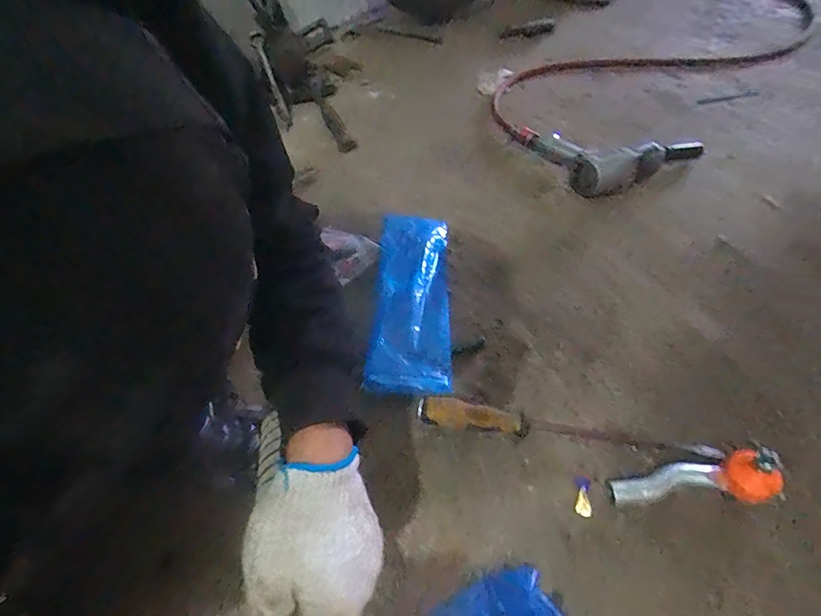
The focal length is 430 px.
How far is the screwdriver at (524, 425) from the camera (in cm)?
47.3
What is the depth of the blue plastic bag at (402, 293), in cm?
63.2
